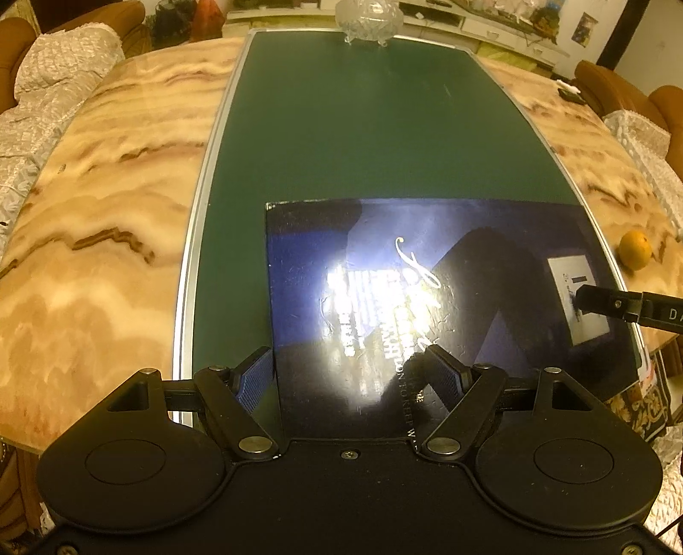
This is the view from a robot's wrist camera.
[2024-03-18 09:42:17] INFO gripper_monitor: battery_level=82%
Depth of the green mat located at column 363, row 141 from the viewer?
400 mm
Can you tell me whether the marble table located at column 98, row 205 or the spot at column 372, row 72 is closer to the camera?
The marble table located at column 98, row 205
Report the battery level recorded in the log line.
The battery level is 82%.
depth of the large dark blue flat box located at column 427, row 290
163 mm
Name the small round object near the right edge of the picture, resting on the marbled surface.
An orange fruit
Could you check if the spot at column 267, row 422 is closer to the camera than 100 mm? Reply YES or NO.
NO
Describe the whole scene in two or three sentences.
A black gripper reaches over a table with a tan and brown marbled surface and a dark green panel down the middle. A glossy dark blue flat item with pale lettering lies on the panel, and a clear glass dish stands at the far end. Brown seats with pale patterned covers are on both sides, with a light-coloured cabinet in the background.
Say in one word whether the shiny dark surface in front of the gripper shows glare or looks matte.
Glare
